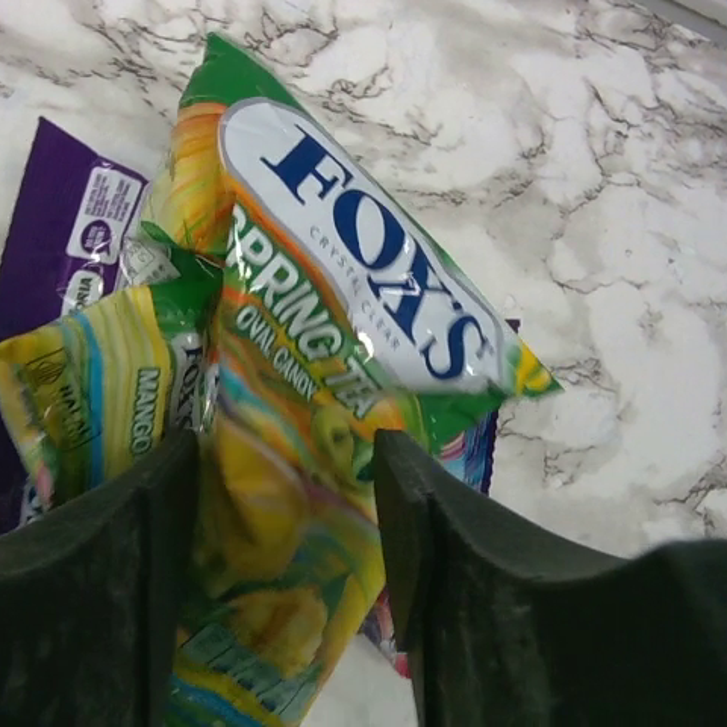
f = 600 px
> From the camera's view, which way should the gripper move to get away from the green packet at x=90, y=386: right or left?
Right
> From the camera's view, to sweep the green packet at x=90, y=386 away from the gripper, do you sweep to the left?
Yes
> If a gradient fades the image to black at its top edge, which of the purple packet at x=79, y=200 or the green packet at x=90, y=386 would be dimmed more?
The purple packet
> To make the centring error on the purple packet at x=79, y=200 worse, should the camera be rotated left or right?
Right
